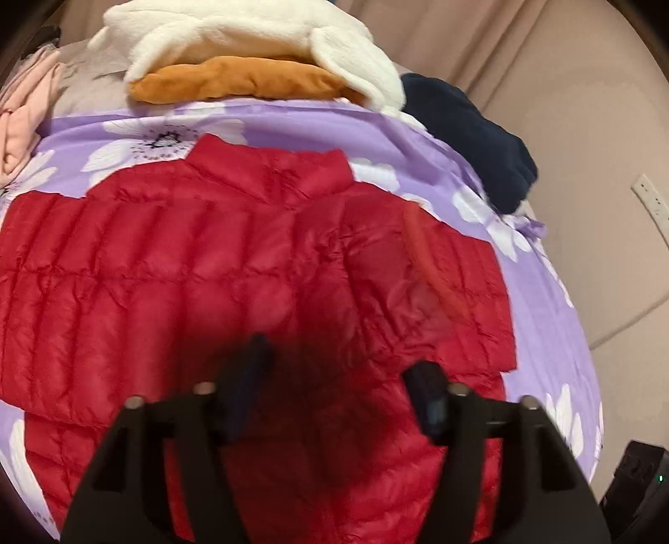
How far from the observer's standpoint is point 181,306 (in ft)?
0.46

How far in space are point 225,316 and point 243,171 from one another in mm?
146

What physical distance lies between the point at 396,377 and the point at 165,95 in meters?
0.39

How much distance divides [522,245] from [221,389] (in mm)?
544

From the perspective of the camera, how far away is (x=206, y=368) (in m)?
0.13

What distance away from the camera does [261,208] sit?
214 mm

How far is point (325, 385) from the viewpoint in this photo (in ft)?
0.49

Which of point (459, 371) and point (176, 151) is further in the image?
point (176, 151)

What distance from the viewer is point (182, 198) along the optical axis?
0.18 m

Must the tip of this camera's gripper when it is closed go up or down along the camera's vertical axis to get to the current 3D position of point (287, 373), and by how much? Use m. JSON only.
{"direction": "down", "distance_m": 0.027}

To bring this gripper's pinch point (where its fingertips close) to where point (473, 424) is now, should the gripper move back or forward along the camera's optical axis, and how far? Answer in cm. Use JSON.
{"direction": "back", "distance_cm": 7.1}

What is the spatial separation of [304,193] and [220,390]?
203mm

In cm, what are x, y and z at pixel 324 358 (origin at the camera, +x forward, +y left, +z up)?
(15.8, 0.6, -5.6)

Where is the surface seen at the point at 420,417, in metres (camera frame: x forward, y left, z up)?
(0.079, -0.031, -0.053)

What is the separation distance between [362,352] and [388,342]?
0.02 meters

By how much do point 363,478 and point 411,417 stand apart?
54 mm

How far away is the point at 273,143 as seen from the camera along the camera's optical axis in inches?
11.67

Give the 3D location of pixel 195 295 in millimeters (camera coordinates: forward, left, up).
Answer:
(150, 91, -15)

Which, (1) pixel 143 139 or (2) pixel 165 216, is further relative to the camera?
(1) pixel 143 139

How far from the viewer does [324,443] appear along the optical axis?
12.5 cm

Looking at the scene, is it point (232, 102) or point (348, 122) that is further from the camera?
point (348, 122)

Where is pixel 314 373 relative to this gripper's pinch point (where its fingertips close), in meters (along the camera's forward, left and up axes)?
(0.021, 0.013, -0.028)

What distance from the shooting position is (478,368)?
0.613ft

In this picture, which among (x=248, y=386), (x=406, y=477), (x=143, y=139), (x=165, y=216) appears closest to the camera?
(x=248, y=386)

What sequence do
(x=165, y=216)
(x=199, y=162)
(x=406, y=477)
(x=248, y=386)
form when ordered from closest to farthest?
(x=248, y=386), (x=406, y=477), (x=165, y=216), (x=199, y=162)

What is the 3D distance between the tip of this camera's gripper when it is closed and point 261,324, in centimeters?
5.4

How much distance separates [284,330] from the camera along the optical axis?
0.16m
